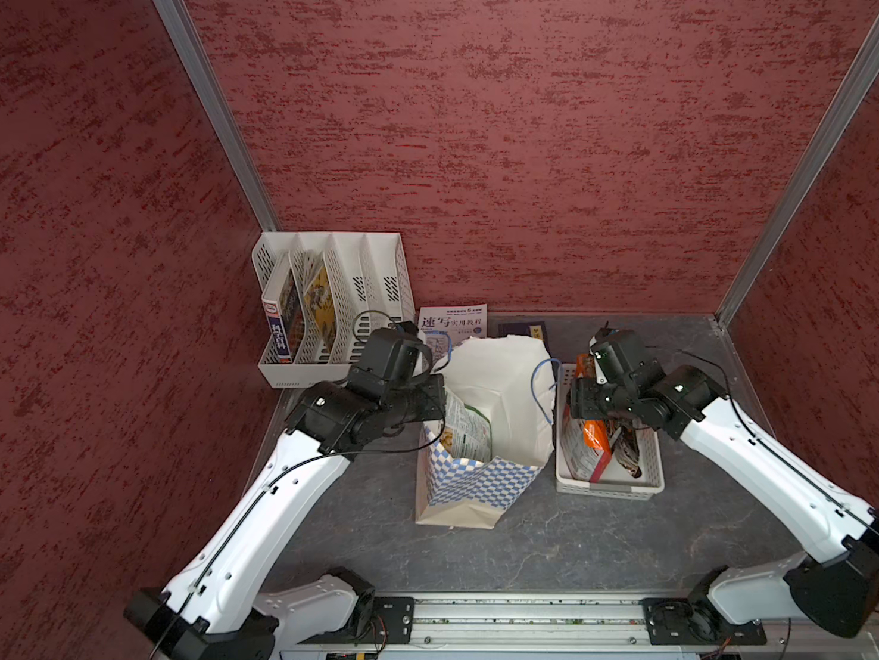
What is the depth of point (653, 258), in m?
1.127
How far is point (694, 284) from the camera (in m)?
1.190
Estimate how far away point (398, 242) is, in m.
1.023
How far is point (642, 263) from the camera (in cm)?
114.2
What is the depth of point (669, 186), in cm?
96.9
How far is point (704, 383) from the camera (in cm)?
52.3
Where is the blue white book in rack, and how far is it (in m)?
(281, 301), 0.944 m
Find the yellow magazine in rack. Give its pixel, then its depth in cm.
(318, 294), 100.5 cm
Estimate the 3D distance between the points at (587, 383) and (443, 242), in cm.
58.9
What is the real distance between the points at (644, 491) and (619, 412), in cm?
31.4
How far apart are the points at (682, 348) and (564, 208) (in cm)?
50.0
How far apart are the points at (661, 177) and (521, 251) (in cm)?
36.1
